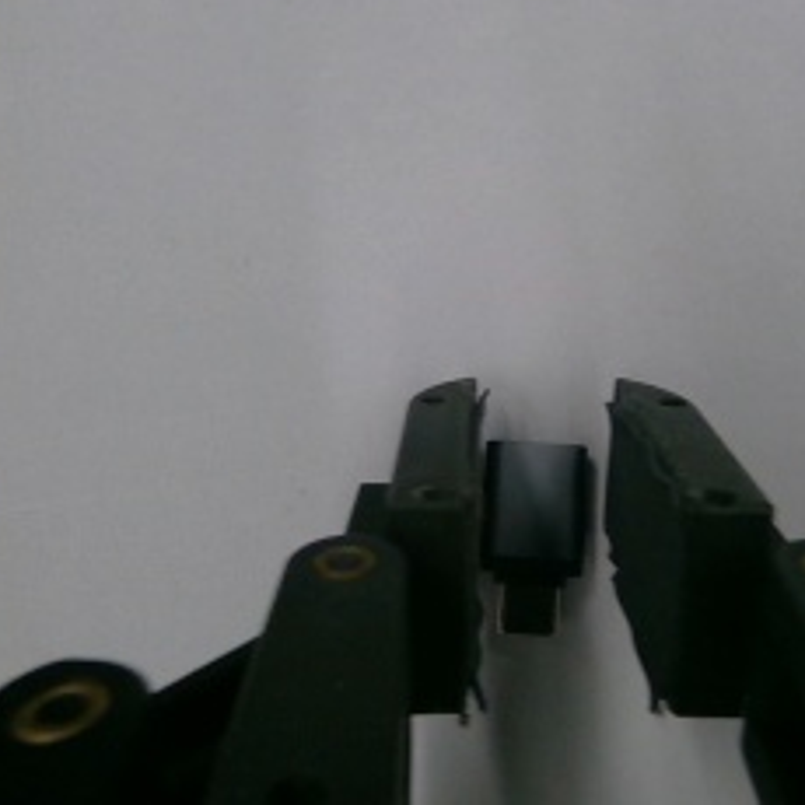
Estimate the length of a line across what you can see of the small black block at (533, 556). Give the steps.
Real size ~ 2.7 cm
Edge pixels: (530, 631), (539, 442)
Size in pixels = sqrt((539 - 530)**2 + (631 - 442)**2) = 189 px
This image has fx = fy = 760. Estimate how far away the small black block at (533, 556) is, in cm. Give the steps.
Depth = focal length * real size / size in pixels = 760 * 2.7 / 189 = 10.9 cm
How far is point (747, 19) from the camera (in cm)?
13.0
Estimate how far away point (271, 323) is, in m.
0.12
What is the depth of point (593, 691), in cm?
10.7
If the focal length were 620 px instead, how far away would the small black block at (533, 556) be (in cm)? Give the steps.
Depth = focal length * real size / size in pixels = 620 * 2.7 / 189 = 8.9 cm
